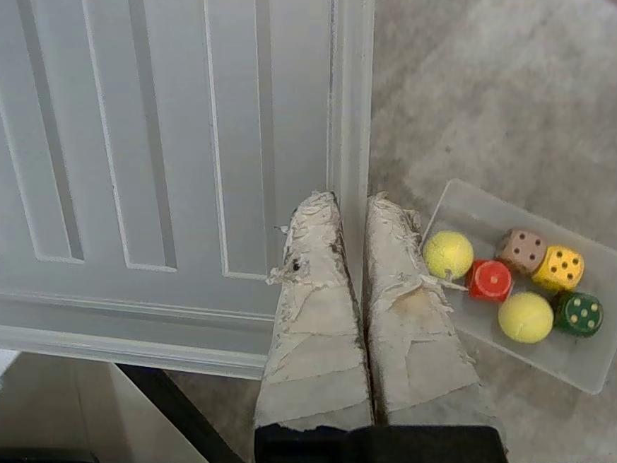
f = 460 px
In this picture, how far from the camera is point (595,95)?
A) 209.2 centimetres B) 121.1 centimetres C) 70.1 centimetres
C
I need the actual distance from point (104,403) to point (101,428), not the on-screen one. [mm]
20 millimetres.
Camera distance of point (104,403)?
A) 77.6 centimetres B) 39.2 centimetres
B
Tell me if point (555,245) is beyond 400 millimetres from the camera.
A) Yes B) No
A
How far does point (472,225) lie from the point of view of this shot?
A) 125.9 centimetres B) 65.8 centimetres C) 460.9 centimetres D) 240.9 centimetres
B
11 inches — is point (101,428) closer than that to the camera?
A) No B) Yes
A
